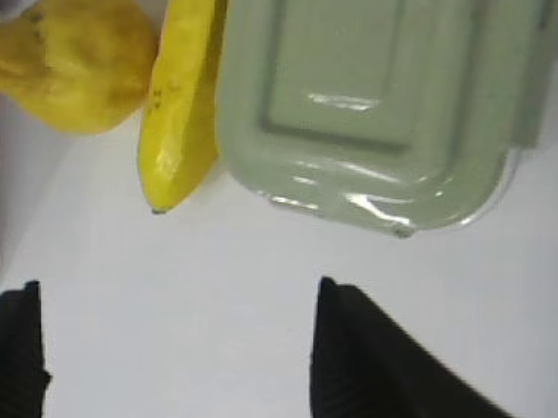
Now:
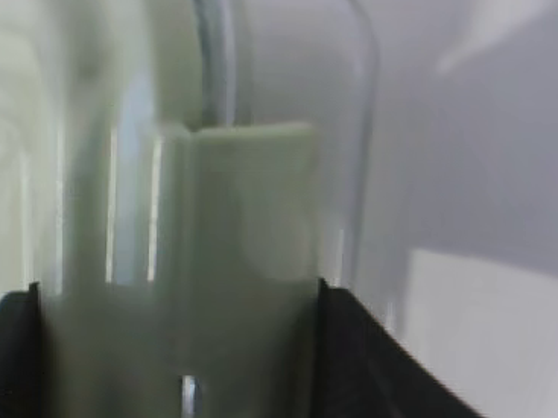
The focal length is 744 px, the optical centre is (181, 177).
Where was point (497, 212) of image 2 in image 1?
out of view
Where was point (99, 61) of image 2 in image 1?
out of view
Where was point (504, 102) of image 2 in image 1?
out of view
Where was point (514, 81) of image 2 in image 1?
out of view
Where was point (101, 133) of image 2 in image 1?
out of view
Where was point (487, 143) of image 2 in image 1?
out of view
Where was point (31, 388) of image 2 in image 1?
on the gripper
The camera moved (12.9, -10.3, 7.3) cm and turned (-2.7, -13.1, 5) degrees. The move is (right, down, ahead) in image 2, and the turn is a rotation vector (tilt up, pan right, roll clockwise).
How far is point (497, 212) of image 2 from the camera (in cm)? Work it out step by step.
Match in image 1: out of view, so can't triangulate
Estimated depth ≈ 12.4 cm
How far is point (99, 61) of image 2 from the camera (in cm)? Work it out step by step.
Match in image 1: out of view, so can't triangulate
Estimated depth ≈ 9.7 cm
